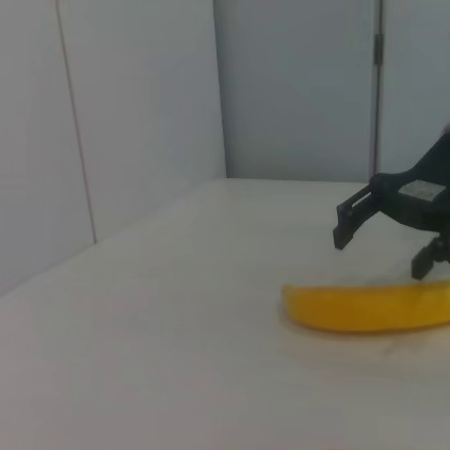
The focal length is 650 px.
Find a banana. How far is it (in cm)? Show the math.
Location: (394, 303)
Opposite edges: (394, 285), (396, 331)
Size in the image = √((396 - 394)² + (331 - 285)²) = 46 px
Physical size ≈ 3.8 cm
Distance = focal length · physical size / size in the image = 650 · 3.8 / 46 = 53.7 cm
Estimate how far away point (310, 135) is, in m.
1.05
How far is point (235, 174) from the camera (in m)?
1.14
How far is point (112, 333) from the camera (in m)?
0.58
